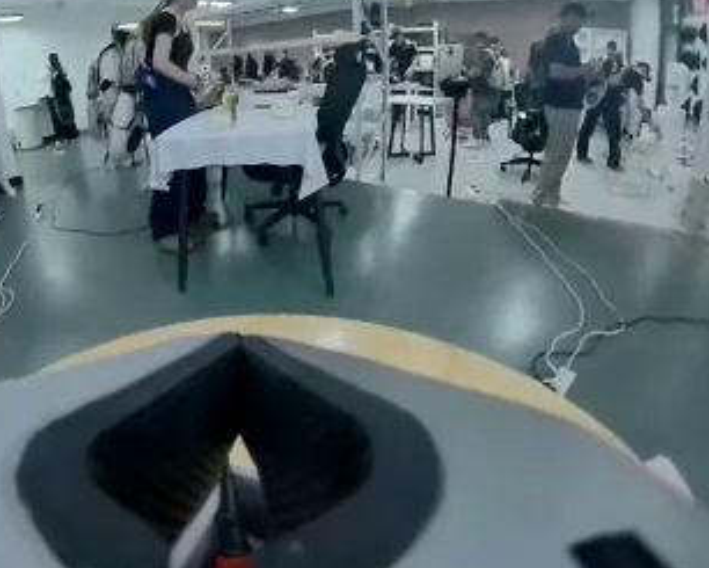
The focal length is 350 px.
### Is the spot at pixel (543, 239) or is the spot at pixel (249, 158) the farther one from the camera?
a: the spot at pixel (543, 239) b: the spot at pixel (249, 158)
a

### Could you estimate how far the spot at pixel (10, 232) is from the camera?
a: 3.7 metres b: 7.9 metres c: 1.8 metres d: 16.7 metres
c

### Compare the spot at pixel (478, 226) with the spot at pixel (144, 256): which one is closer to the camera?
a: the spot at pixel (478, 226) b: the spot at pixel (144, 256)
b

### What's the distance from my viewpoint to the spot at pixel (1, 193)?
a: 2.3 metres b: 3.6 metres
a

